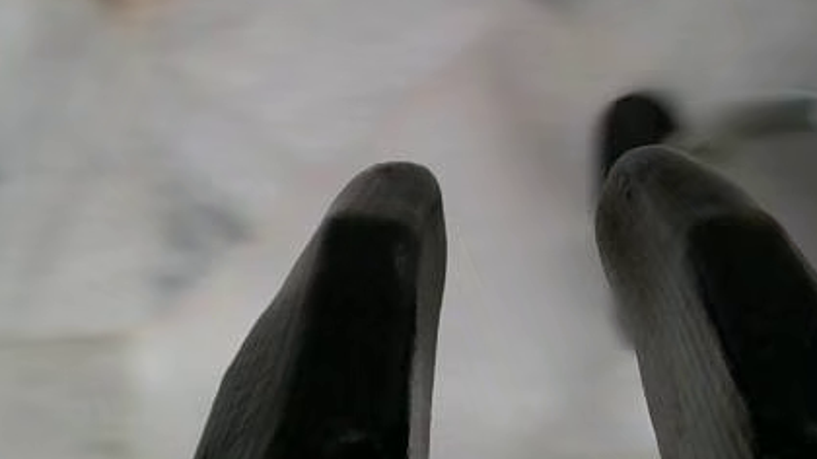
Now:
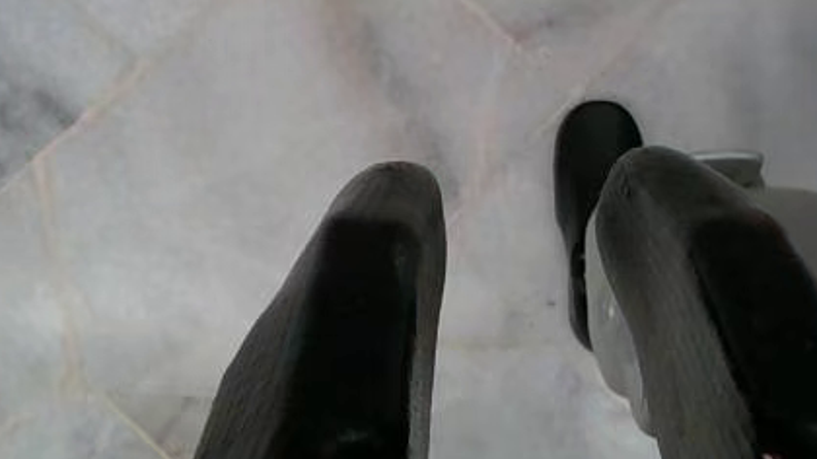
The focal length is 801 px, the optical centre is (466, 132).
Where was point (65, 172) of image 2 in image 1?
[243, 288]
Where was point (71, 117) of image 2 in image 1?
[242, 232]
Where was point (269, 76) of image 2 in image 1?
[447, 187]
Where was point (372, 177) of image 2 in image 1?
on the gripper
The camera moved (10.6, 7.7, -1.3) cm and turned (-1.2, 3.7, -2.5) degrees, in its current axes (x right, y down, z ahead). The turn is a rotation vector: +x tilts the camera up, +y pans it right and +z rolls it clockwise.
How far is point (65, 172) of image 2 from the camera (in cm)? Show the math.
Match in image 1: (243, 288)
Lens distortion: small
With the camera's turn undone = (243, 288) rotated by (1.2, -3.7, 2.5) degrees = (181, 263)
Shift in x = 181 − 65 = 116 px
Pixels from centre = 181 − 466 = -285 px
Depth = (focal length × move right − pixels from centre × move ahead) / shift = (801 × 10.6 − (-285) × (-1.3)) / 116 = (8490.6 − 370.5) / 116 = 8120.1 / 116 = 70.0 cm
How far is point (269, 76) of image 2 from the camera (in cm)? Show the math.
Match in image 1: (447, 187)
Lens distortion: small
With the camera's turn undone = (447, 187) rotated by (1.2, -3.7, 2.5) degrees = (393, 168)
Shift in x = 393 − 269 = 124 px
Pixels from centre = 393 − 466 = -73 px
Depth = (focal length × move right − pixels from centre × move ahead) / shift = (801 × 10.6 − (-73) × (-1.3)) / 124 = (8490.6 − 94.9) / 124 = 8395.7 / 124 = 67.7 cm
